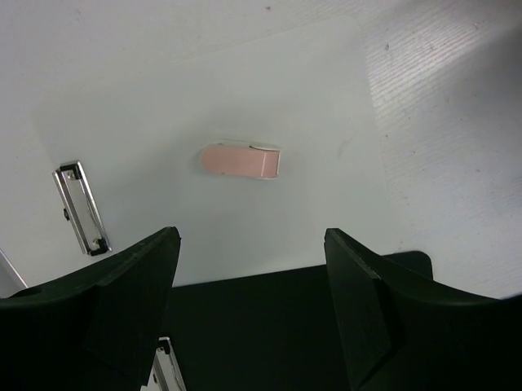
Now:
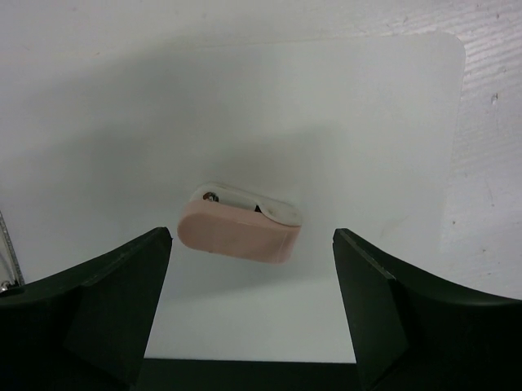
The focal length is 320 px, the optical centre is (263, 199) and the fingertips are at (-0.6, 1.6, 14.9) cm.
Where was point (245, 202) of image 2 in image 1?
[241, 145]
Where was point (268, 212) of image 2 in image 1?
[257, 146]
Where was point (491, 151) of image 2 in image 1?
[396, 82]
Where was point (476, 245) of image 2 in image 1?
[407, 149]
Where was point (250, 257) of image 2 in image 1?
[248, 173]
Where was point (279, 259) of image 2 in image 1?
[269, 175]
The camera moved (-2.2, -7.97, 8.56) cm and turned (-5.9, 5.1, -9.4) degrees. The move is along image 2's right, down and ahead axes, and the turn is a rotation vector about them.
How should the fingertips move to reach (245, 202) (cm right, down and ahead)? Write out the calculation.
Match in image 1: (241, 145)
Lens distortion: small
Corrected for the turn = (241, 145) rotated by (5.9, -5.1, 9.4) degrees = (224, 104)
Shift in y = 104 − 202 = -98 px
Pixels from centre = 104 − 199 = -95 px
Depth = (focal length × move down − pixels from centre × move ahead) / shift = (320 × (-7.97) − (-95) × 8.56) / (-98) = (-2550.4 − (-813.2)) / (-98) = -1737.2 / (-98) = 17.7 cm
Right of the camera = (x − centre x) × depth / focal length = (245 − 263) × 17.7 / 320 = -1.0 cm
Down from the camera = (y − centre y) × depth / focal length = (202 − 199) × 17.7 / 320 = 0.2 cm
From the fingertips = (right, down, depth) − fingertips = (-1.0, 0.2, 17.7) − (-0.6, 1.6, 14.9) = (-0.4, -1.4, 2.8) cm
Between the fingers? no
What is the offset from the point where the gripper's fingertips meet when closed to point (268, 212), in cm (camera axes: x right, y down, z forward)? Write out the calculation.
Match in image 1: (257, 146)
Lens distortion: small
Corrected for the turn = (257, 146) rotated by (5.9, -5.1, 9.4) degrees = (240, 109)
Shift in y = 109 − 212 = -103 px
Pixels from centre = 109 − 199 = -90 px
Depth = (focal length × move down − pixels from centre × move ahead) / shift = (320 × (-7.97) − (-90) × 8.56) / (-103) = (-2550.4 − (-770.4)) / (-103) = -1780 / (-103) = 17.3 cm
Right of the camera = (x − centre x) × depth / focal length = (268 − 263) × 17.3 / 320 = 0.3 cm
Down from the camera = (y − centre y) × depth / focal length = (212 − 199) × 17.3 / 320 = 0.7 cm
From the fingertips = (right, down, depth) − fingertips = (0.3, 0.7, 17.3) − (-0.6, 1.6, 14.9) = (0.9, -0.9, 2.4) cm
Between the fingers? no
